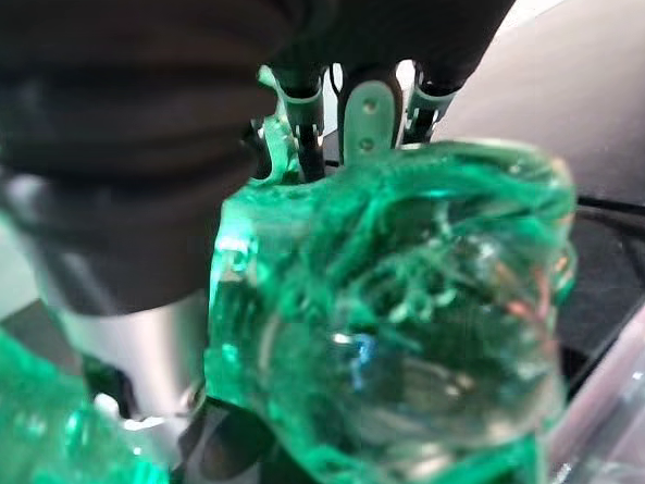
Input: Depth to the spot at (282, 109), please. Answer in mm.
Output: It's roughly 146mm from the lens.
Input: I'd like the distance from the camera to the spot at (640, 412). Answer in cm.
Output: 10.2cm or so.
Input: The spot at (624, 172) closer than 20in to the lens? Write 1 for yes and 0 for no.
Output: 1
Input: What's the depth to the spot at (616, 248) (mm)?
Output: Looks like 143mm.
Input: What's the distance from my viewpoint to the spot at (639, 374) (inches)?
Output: Roughly 4.3in from the viewpoint.
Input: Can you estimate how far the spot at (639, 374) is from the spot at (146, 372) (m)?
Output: Roughly 0.142m in a straight line.
